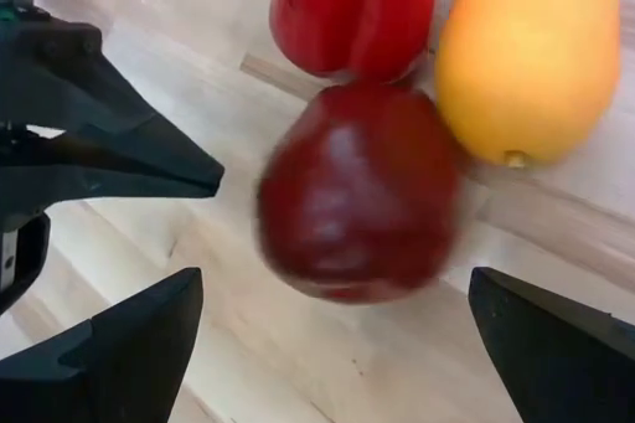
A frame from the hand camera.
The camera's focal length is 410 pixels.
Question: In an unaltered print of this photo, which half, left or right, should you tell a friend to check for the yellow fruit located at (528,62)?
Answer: Right

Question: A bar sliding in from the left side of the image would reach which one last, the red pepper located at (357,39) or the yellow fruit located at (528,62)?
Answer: The yellow fruit

